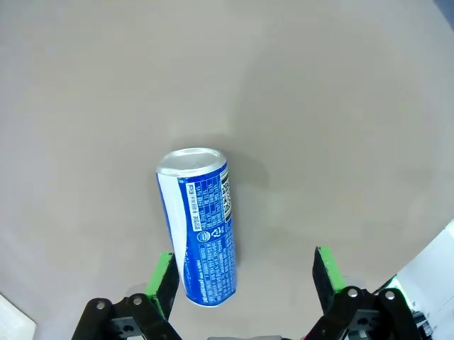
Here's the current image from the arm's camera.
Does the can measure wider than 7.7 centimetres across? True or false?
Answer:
False
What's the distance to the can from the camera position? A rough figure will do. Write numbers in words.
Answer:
Fifteen centimetres
